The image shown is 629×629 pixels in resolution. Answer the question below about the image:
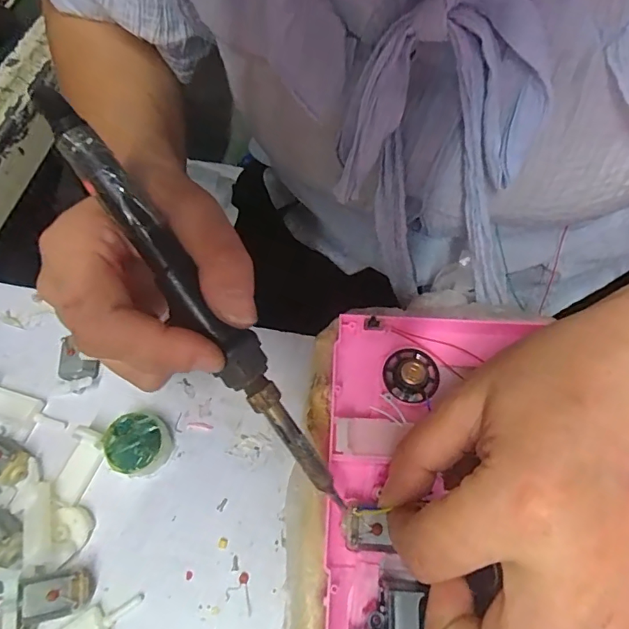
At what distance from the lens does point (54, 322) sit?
1.005 ft

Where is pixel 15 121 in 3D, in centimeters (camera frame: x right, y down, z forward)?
(-24.6, -15.8, 38.6)

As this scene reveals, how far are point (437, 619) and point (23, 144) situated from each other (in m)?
0.445

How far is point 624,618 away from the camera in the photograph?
13.6 centimetres

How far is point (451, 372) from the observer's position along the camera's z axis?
24.4 cm

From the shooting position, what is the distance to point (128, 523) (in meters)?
0.250

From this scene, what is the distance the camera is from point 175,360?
0.537 ft

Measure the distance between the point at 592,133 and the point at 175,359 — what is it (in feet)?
0.651

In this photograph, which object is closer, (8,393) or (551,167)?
(551,167)

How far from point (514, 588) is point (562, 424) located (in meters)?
0.050

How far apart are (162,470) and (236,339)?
0.409ft

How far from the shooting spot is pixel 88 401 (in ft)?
0.926

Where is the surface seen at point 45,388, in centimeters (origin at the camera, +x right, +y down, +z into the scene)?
(-16.4, 4.5, 28.5)

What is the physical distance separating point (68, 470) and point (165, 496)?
0.056m

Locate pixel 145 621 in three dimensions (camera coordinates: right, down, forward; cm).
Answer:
(-8.2, 14.9, 22.9)

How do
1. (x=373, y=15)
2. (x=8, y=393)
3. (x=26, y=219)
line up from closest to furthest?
(x=373, y=15) < (x=8, y=393) < (x=26, y=219)

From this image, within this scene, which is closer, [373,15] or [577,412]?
[577,412]

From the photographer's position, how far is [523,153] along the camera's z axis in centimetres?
21.6

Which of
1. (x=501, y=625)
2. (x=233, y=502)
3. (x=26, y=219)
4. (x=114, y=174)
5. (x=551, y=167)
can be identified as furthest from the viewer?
(x=26, y=219)

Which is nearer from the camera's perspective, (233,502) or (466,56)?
(466,56)

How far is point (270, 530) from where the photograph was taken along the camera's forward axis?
247 mm

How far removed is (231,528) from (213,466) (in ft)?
0.112

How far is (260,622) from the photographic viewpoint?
22.8 cm
